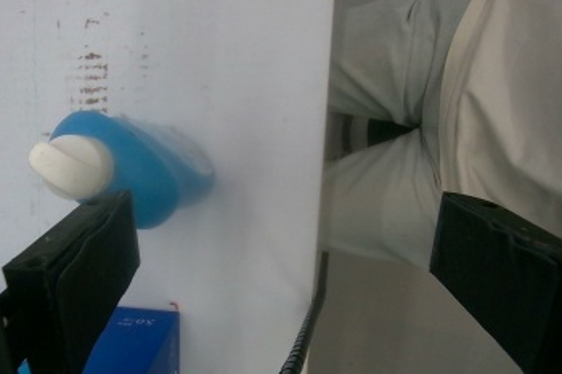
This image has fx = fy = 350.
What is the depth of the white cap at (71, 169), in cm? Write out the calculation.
Physical span ≈ 3.2 cm
Endpoints: (71, 135), (71, 199)
Span in the image = 199 − 135 = 64 px
Depth = focal length × physical span / span in the image = 350 × 3.2 / 64 = 17.5 cm
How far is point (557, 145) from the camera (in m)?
0.313
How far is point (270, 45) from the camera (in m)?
0.343
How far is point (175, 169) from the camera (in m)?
0.223
